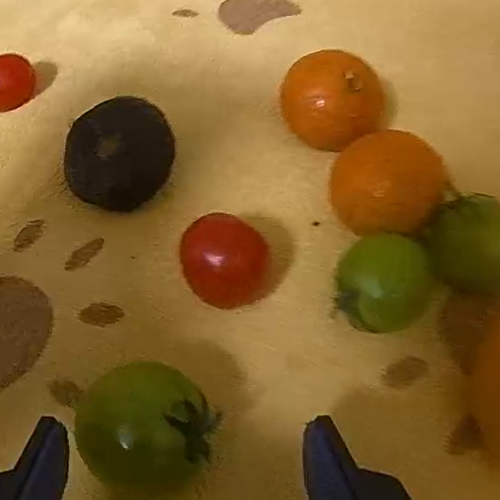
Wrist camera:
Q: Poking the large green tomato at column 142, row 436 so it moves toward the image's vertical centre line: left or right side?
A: left
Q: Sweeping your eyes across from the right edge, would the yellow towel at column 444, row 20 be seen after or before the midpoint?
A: before
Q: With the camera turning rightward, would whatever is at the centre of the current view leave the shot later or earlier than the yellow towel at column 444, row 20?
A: earlier
